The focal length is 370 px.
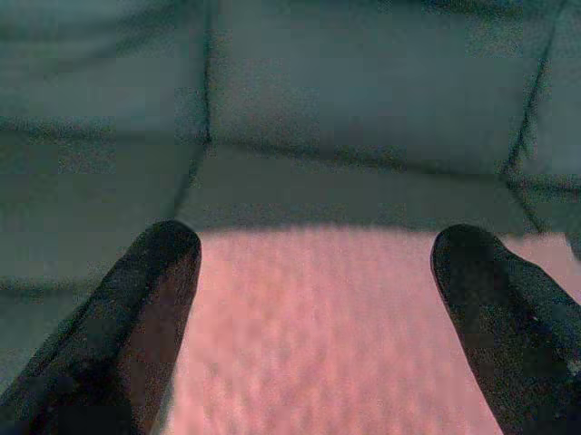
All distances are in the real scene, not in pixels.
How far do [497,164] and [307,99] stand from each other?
11.81 inches

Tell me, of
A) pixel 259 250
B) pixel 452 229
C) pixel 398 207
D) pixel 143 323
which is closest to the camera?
pixel 143 323

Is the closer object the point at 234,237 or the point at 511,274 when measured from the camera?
the point at 511,274

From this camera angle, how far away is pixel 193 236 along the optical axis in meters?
0.10

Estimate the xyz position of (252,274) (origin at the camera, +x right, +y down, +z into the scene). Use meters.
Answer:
(-0.038, 0.051, 0.334)

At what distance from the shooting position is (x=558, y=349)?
2.29 inches

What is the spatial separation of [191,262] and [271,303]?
0.724 ft

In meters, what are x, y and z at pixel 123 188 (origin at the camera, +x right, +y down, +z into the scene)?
(-0.207, -0.036, 0.443)

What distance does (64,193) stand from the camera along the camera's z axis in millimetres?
423

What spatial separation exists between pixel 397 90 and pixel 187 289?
19.01 inches

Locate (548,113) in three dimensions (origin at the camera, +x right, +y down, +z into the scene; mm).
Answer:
(371, -153, 529)

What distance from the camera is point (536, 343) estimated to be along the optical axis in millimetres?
62

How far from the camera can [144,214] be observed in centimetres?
41.7

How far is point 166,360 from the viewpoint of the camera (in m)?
0.08

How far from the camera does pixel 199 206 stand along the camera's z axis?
437 mm

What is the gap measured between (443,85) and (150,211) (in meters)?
0.42

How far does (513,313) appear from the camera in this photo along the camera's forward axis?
0.226 feet

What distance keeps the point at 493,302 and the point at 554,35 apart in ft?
1.96

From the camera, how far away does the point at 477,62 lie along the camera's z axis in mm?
502

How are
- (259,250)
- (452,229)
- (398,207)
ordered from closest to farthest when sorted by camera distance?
1. (452,229)
2. (259,250)
3. (398,207)

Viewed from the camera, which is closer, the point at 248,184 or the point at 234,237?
the point at 234,237

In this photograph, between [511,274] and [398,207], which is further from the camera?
[398,207]
